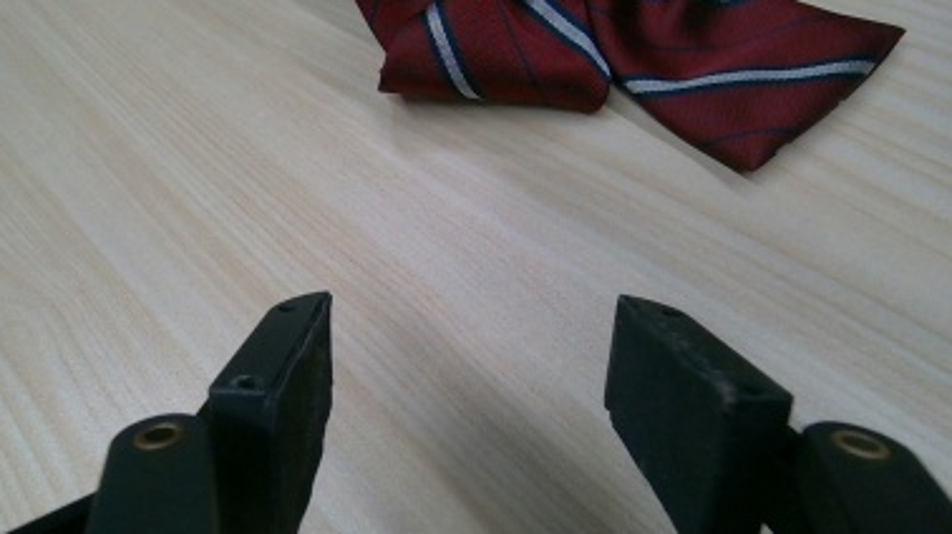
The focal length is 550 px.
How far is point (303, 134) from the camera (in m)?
0.176
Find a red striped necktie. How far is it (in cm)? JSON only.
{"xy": [739, 61], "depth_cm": 15.2}
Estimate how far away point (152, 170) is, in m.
0.181
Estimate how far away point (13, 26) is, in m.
0.227
